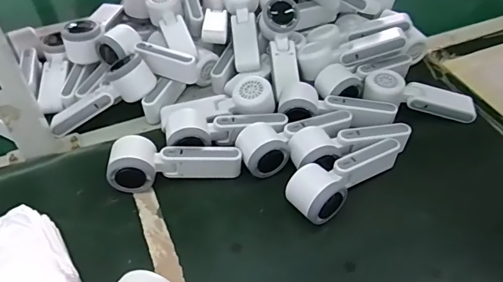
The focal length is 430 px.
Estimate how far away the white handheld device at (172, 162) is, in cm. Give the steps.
Opposite edges: (108, 162), (241, 162)
Physical size ≈ 17.3 cm
Size in pixels = 241 - 108 = 133 px
Depth = focal length * physical size / size in pixels = 430 * 17.3 / 133 = 55.9 cm
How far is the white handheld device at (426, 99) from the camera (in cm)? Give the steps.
Opposite edges: (364, 83), (475, 109)
Physical size ≈ 17.2 cm
Size in pixels = sqrt((475 - 364)^2 + (109 - 83)^2) = 114 px
Depth = focal length * physical size / size in pixels = 430 * 17.2 / 114 = 64.9 cm
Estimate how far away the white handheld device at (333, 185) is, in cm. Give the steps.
Opposite edges: (303, 215), (393, 138)
Physical size ≈ 14.9 cm
Size in pixels = sqrt((393 - 303)^2 + (215 - 138)^2) = 118 px
Depth = focal length * physical size / size in pixels = 430 * 14.9 / 118 = 54.3 cm
